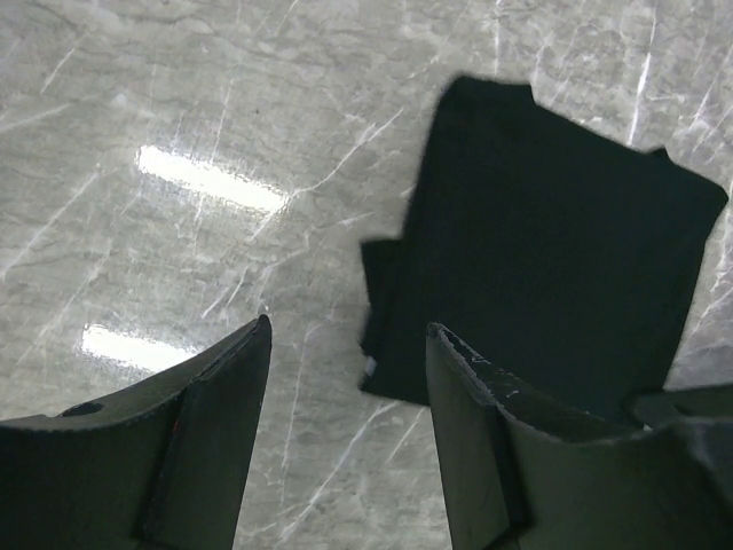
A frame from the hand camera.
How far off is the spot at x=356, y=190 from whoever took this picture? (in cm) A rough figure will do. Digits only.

29

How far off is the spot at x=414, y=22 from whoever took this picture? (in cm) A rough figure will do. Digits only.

29

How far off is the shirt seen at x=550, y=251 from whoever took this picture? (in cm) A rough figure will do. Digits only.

33

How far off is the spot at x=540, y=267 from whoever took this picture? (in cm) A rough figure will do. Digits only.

33

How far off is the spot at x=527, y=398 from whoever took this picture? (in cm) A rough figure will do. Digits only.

9

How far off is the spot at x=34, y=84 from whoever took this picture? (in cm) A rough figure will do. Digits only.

25

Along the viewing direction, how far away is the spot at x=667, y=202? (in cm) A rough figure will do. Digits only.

35

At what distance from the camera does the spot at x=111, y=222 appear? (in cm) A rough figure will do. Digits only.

26

